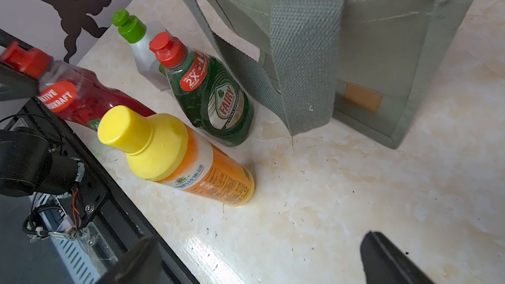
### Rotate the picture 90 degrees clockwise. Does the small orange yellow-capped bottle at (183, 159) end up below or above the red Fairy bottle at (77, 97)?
below

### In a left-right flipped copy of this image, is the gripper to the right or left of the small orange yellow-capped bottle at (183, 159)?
left

